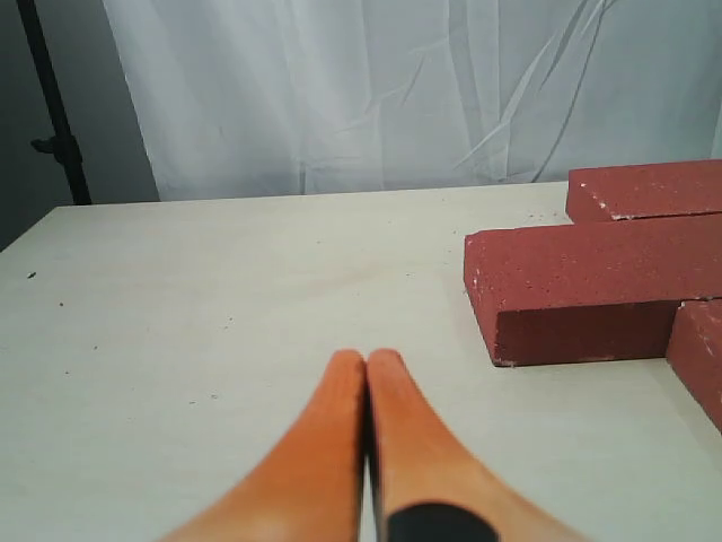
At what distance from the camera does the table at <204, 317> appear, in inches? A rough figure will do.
It's about 19 in away.
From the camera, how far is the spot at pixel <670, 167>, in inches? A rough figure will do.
Looks like 23 in.
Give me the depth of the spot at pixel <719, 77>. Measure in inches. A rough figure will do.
Estimated at 25 in.
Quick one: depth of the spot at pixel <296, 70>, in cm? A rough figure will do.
It's roughly 66 cm from the lens.
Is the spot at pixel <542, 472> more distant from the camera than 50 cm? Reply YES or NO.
NO
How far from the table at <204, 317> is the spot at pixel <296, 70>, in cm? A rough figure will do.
About 33 cm.
